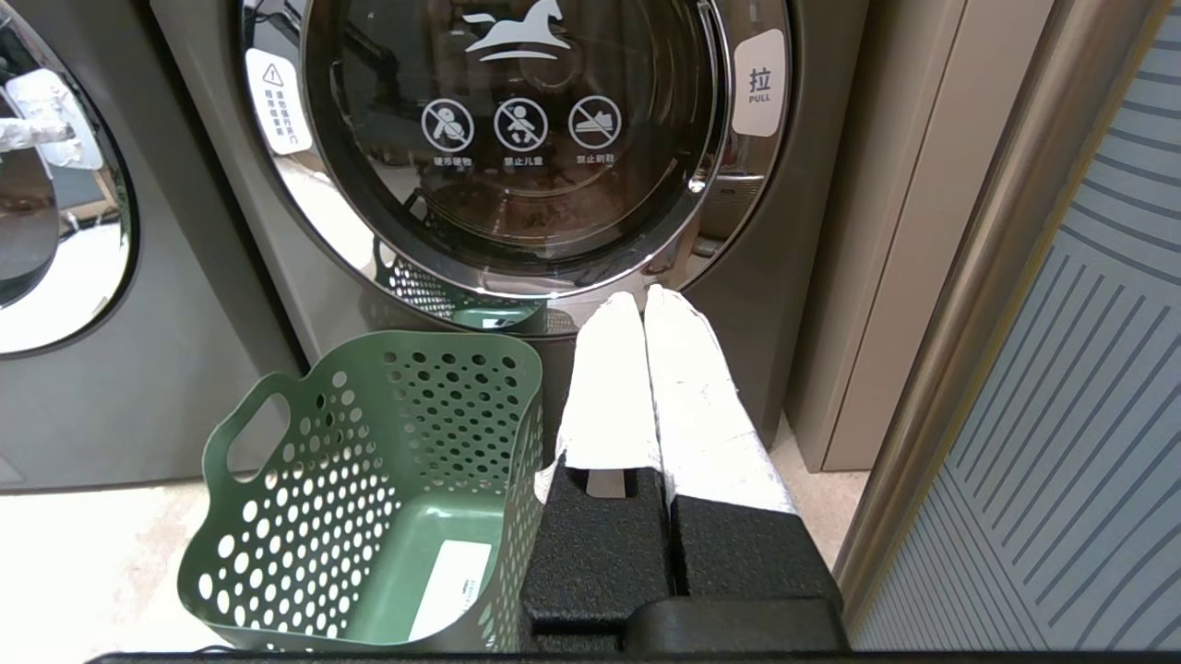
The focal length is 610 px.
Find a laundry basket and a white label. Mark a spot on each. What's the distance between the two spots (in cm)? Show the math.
Laundry basket: pixel (358, 550), depth ≈ 78.3 cm
White label: pixel (272, 77), depth ≈ 57.0 cm
Difference in the image plane ≈ 52.2 cm
Depth difference = 78.3 − 57.0 = 21.3 cm
Distance = √(difference in the image plane² + depth difference²) = √(52.2² + 21.3²) = 56.4 cm
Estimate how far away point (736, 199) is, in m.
0.65
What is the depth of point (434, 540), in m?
0.86
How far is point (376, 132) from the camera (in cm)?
60.7
